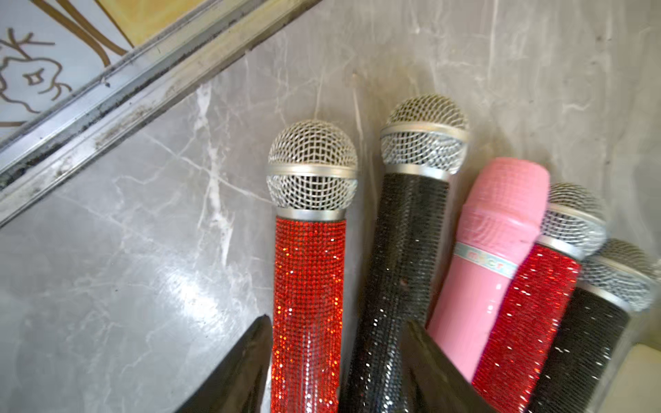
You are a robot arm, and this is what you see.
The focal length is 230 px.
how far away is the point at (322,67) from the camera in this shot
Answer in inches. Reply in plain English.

In this image, the depth of the point at (322,67) is roughly 6.1 inches.

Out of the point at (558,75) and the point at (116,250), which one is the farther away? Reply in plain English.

Of the pair the point at (558,75) and the point at (116,250), the one farther out is the point at (558,75).

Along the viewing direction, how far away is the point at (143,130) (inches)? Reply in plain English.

From the lens, the point at (143,130) is about 5.2 inches away.

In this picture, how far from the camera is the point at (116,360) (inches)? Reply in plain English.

The z-distance from the camera to the point at (116,360) is 5.2 inches.

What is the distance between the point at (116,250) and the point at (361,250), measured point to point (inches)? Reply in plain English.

In the real scene, the point at (116,250) and the point at (361,250) are separated by 5.8 inches, point to point.

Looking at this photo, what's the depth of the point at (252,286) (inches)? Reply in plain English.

The photo places the point at (252,286) at a depth of 5.8 inches.

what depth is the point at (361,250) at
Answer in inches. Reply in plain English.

Along the camera's viewing axis, the point at (361,250) is 6.5 inches out.

